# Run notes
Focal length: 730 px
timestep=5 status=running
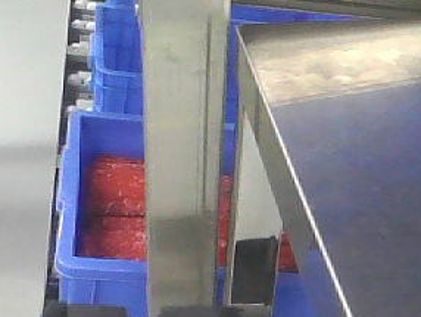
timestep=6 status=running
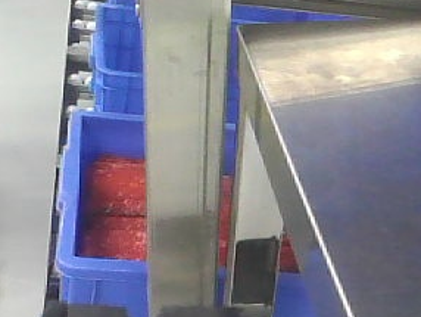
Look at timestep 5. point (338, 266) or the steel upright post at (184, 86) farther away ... the steel upright post at (184, 86)
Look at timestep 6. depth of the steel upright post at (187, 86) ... 54 cm
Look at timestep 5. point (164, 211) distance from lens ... 59 cm
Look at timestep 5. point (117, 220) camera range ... 103 cm
